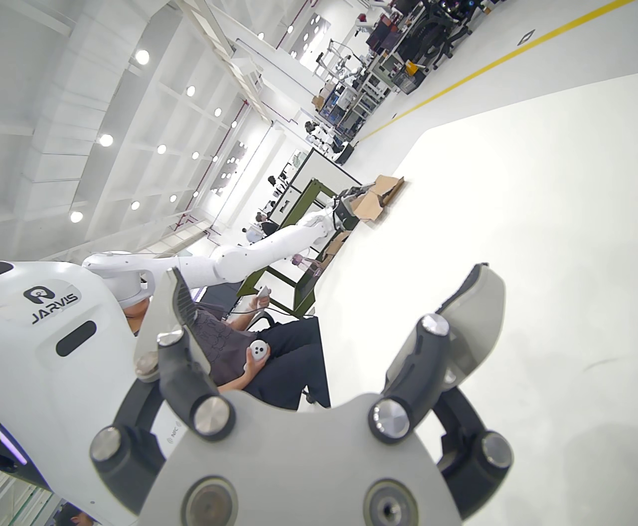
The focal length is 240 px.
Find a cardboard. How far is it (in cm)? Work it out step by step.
Location: (369, 205)
Edges: (357, 217), (396, 178)
Size in pixels = √((396 − 357)² + (217 − 178)²) = 55 px
Actual size ≈ 14.5 cm
Distance = focal length × actual size / size in pixels = 240 × 14.5 / 55 = 63.3 cm
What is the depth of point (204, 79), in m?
5.023
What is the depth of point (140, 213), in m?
5.404
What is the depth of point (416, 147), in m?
0.673
